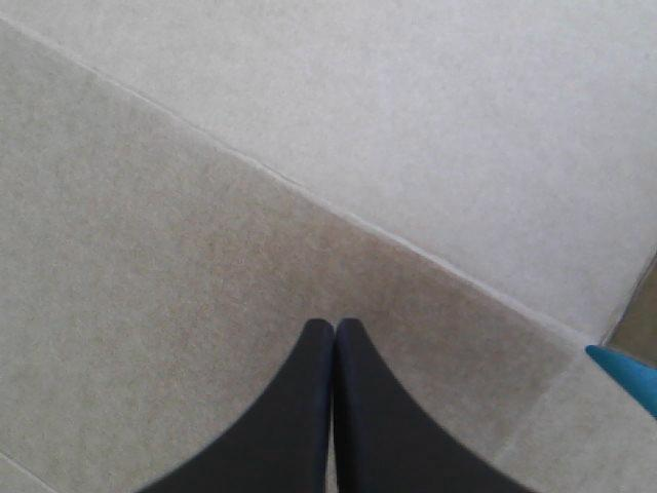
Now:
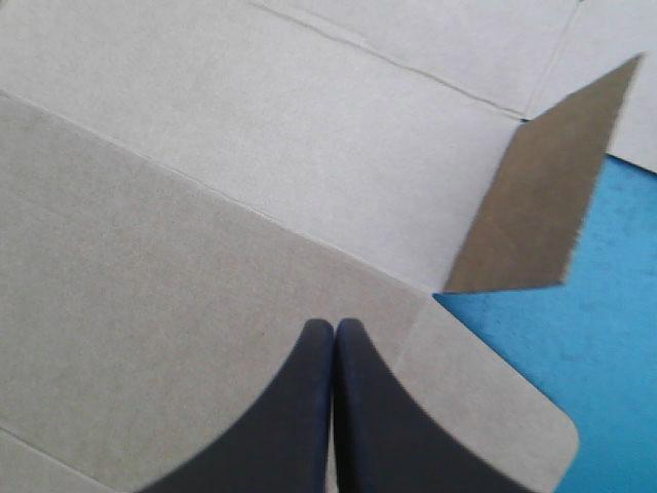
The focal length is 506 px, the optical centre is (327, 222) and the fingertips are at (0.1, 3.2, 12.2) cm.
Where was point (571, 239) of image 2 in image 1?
out of view
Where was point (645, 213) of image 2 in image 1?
out of view
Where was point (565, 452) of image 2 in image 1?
out of view
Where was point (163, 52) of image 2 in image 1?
out of view
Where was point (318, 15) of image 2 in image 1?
out of view
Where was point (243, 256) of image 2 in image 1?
[249, 243]
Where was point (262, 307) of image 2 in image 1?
[279, 325]
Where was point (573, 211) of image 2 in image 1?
out of view
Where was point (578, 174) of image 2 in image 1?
out of view
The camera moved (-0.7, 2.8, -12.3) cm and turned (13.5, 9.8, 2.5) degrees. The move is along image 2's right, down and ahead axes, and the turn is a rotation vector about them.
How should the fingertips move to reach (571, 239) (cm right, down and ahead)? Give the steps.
Match in image 1: out of view, so can't triangulate
Estimated depth ≈ 16.3 cm
Right of the camera = (x - centre x) · depth / focal length = (571 - 327) · 16.3 / 506 = 7.9 cm
Down from the camera = (y - centre y) · depth / focal length = (239 - 222) · 16.3 / 506 = 0.5 cm
From the fingertips = (right, down, depth) - fingertips = (7.9, 0.5, 16.3) - (0.1, 3.2, 12.2) = (7.8, -2.7, 4.1) cm
Between the fingers? no
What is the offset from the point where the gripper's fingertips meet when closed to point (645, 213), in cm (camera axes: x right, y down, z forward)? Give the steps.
Match in image 1: out of view, so can't triangulate
Estimated depth ≈ 25.0 cm
Right of the camera ≈ 15.5 cm
Down from the camera ≈ -0.5 cm
From the fingertips = (right, down, depth) - fingertips = (15.5, -0.5, 25.0) - (0.1, 3.2, 12.2) = (15.4, -3.7, 12.8) cm
Between the fingers? no
